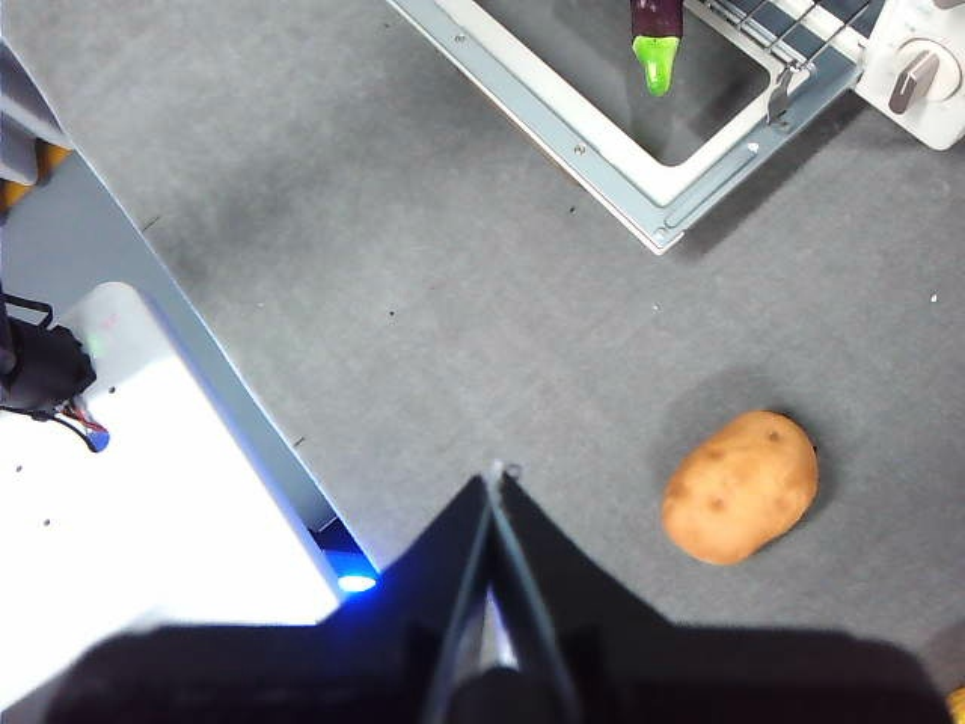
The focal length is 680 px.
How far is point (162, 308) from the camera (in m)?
0.525
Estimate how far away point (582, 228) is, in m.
0.458
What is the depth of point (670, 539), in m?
0.404
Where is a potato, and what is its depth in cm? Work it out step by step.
Position in the image: (745, 486)
Opposite edges: (672, 541), (809, 438)
Apparent span = sqrt((809 - 672)**2 + (541 - 438)**2) = 171 px
True span ~ 9.0 cm
Distance from the camera = focal length * true span / apparent span = 680 * 9.0 / 171 = 35.8 cm
